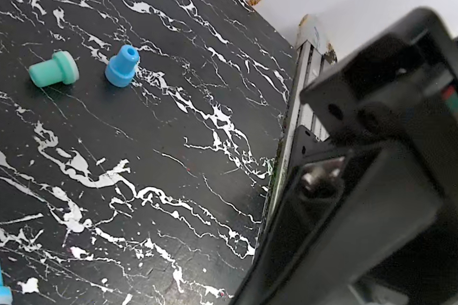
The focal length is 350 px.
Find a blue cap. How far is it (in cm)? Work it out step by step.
Position in the image: (121, 67)
Endpoints: (113, 84), (132, 46)
Size in pixels = sqrt((132 - 113)^2 + (84 - 46)^2) = 42 px
True size: about 4.0 cm
Distance from the camera = focal length * true size / size in pixels = 350 * 4.0 / 42 = 33.3 cm
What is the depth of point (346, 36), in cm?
63.1
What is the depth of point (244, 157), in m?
0.444
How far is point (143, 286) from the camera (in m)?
0.309
